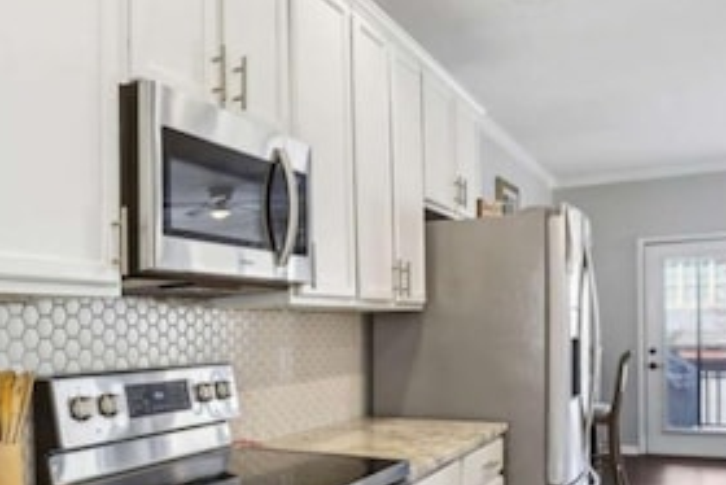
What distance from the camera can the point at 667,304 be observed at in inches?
310

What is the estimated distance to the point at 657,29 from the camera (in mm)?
4107

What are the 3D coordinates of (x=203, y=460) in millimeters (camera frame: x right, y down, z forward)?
(-443, 605, 2091)

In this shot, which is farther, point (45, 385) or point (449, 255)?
point (449, 255)

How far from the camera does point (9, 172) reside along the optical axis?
4.39ft

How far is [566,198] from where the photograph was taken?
8.37 meters

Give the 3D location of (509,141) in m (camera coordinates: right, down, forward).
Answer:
(1.06, -0.74, 6.34)

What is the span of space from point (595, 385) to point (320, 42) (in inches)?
82.6

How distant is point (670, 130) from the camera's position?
6.36 meters

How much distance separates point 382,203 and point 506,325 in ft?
2.57

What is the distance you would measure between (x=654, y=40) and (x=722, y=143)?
3.01 metres

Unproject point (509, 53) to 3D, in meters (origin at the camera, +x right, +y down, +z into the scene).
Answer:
(0.70, -0.94, 4.29)

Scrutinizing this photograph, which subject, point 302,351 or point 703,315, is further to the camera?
point 703,315

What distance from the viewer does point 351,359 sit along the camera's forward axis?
3.42 m

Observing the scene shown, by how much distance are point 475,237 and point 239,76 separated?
1631 mm

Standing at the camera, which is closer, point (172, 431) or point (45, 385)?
point (45, 385)

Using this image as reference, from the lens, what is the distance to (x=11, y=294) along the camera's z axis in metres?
1.41

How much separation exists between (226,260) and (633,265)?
6.76 metres

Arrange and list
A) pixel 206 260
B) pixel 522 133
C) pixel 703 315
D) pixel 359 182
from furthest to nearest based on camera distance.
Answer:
1. pixel 703 315
2. pixel 522 133
3. pixel 359 182
4. pixel 206 260

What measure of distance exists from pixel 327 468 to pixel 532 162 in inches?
218

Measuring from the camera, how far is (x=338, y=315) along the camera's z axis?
10.9 ft

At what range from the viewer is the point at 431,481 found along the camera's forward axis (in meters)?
2.43

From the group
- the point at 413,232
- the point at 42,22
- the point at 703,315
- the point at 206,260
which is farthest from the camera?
the point at 703,315
